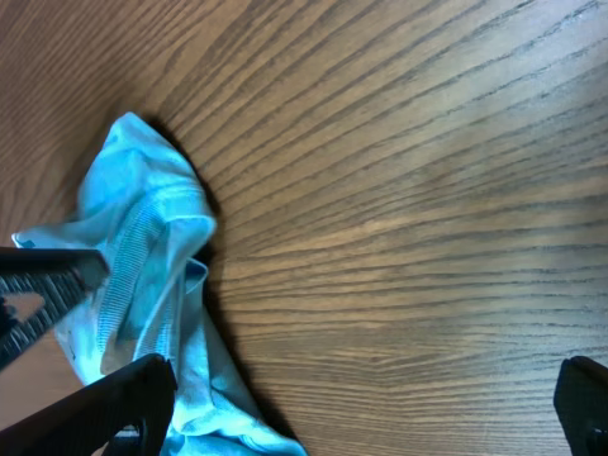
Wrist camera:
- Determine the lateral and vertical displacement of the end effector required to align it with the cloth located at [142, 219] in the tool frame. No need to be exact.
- left by 132 mm, down by 25 mm
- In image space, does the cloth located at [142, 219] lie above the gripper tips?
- yes
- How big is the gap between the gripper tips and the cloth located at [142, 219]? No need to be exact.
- 199 mm
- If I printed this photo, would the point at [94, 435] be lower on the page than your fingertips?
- yes
